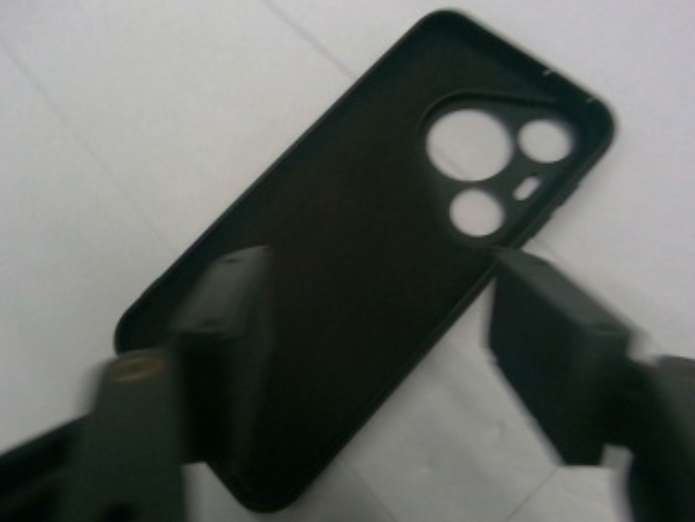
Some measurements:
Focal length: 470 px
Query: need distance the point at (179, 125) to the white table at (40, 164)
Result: Approx. 57 mm.
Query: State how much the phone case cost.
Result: Can't tell from the photo
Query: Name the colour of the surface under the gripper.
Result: White or light grey
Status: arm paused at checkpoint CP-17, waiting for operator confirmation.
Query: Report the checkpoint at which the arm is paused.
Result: CP-17
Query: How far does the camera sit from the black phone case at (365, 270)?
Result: Approx. 156 mm.
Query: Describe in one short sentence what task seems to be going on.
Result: A gripper seems to be reaching to pick up a phone case.
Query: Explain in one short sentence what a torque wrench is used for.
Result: It tightens bolts or nuts to a specific torque.
